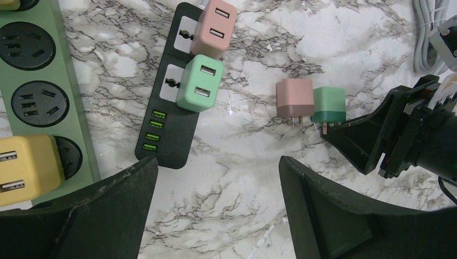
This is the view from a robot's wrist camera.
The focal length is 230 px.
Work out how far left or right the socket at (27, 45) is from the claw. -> Left: 149 mm
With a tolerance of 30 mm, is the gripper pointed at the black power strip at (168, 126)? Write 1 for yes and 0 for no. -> 0
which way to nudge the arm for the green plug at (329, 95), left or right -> Right
